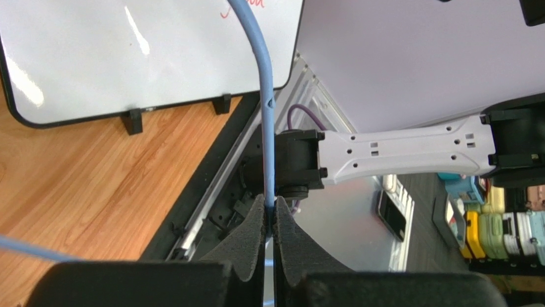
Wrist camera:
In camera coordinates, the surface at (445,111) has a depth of 0.648 m.
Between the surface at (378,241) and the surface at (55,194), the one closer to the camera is the surface at (55,194).
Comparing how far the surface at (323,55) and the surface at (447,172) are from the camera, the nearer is the surface at (447,172).
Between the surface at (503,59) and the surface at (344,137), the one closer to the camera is the surface at (344,137).
